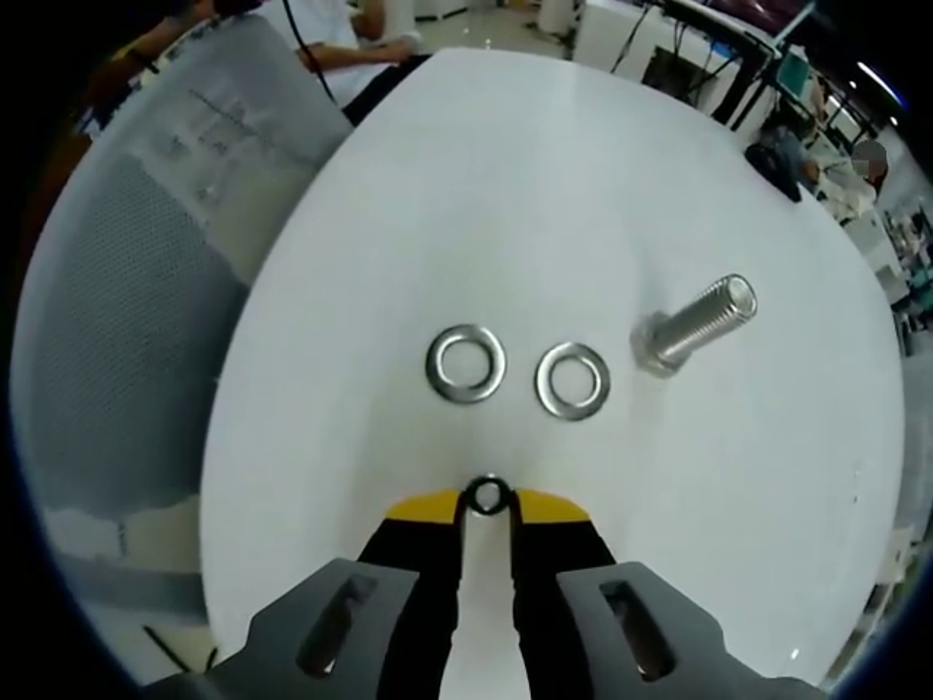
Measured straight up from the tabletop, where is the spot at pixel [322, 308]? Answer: 0.0 cm.
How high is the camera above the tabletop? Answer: 13.3 cm.
